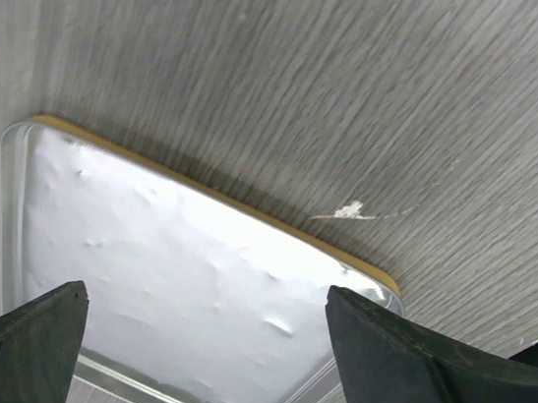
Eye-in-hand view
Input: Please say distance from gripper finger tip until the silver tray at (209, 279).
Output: 55 mm.
